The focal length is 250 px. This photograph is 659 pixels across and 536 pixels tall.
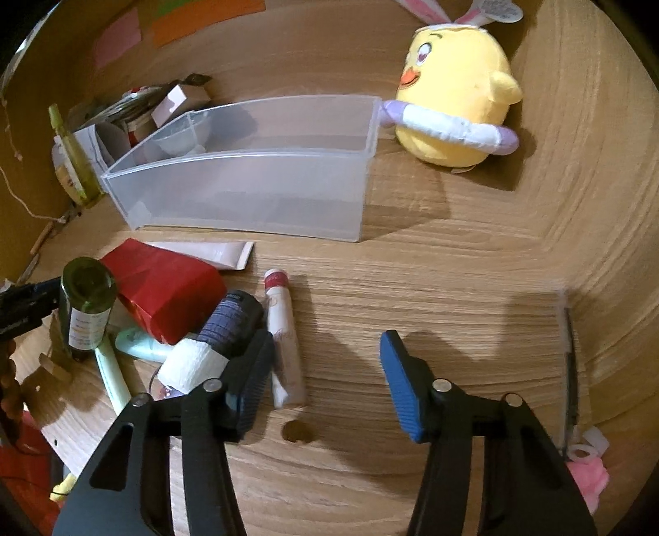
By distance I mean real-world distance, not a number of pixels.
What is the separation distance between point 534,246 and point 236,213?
0.867ft

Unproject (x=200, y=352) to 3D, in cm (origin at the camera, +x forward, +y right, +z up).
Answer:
(10.0, -5.5, -3.5)

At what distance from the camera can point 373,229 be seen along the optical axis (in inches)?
7.69

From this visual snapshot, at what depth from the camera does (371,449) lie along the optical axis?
10.1 cm

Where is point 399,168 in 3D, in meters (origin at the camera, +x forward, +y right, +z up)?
(0.257, 0.083, 0.117)

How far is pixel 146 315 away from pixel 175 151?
25.3 cm

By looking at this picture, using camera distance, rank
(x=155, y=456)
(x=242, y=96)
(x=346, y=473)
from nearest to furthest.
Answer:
(x=155, y=456) → (x=346, y=473) → (x=242, y=96)

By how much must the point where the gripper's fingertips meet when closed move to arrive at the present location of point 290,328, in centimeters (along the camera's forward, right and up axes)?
(0.5, -1.9, 0.7)

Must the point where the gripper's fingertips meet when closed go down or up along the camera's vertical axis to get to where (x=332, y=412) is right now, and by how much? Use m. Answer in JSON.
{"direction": "down", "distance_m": 0.033}

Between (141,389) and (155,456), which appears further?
(141,389)

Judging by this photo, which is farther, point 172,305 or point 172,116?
point 172,116

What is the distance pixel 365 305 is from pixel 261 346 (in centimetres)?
7.6

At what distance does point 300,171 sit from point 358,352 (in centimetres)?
11.0

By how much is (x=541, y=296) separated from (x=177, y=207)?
31.1 cm

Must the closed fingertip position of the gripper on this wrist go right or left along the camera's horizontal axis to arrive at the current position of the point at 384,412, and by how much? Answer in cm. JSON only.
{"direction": "right", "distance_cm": 2.9}

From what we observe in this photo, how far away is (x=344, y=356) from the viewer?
13.4 cm

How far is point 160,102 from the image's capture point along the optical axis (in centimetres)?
26.1

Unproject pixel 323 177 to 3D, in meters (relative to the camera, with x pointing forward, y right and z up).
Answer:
(0.145, -0.001, 0.058)

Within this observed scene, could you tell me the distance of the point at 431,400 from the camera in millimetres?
68

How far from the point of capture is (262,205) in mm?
176

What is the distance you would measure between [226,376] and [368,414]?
0.075 meters

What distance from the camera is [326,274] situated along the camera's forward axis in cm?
17.1

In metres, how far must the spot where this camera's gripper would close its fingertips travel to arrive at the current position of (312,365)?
0.016

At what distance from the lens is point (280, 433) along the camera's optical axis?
0.356 ft

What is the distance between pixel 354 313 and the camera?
0.494 ft

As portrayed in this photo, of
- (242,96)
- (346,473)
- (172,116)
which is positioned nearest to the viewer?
(346,473)

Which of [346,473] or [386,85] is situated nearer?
[346,473]
